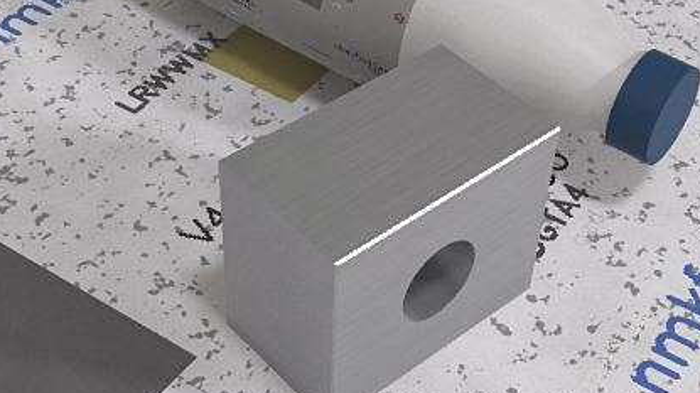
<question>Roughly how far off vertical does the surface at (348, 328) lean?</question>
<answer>~0°</answer>
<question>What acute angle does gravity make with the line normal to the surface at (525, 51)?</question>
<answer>~58°</answer>
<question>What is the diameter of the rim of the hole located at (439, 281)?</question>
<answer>~1.0 inches</answer>
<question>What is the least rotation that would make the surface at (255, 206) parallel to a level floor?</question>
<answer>~89°</answer>
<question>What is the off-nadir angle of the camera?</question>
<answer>~46°</answer>
